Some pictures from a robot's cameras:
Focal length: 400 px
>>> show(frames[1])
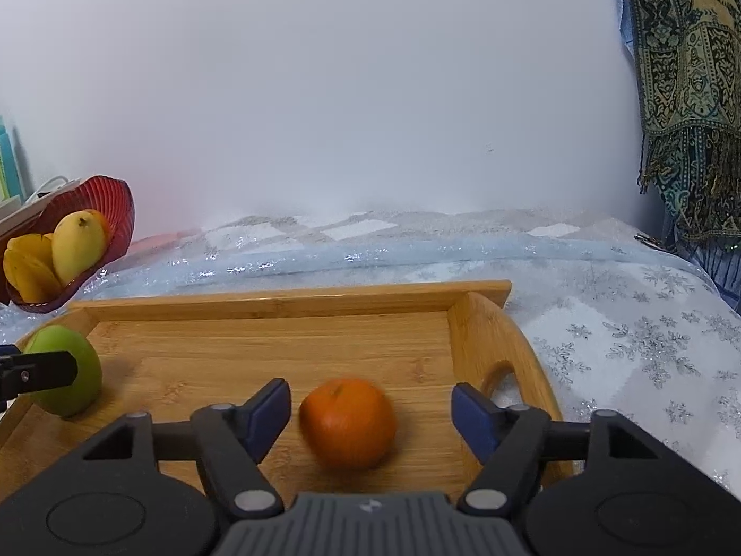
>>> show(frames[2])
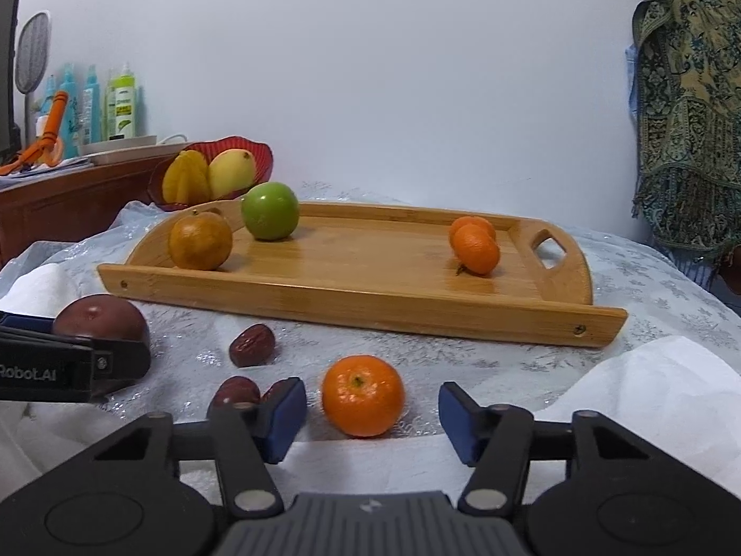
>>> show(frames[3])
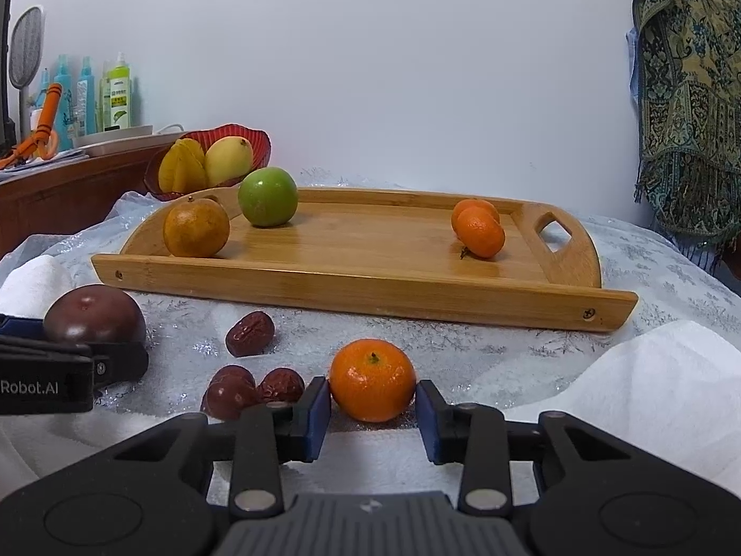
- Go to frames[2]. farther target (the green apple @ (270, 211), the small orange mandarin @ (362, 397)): the green apple
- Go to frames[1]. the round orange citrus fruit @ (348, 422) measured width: 42 millimeters
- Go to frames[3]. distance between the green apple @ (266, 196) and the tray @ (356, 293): 174 millimeters
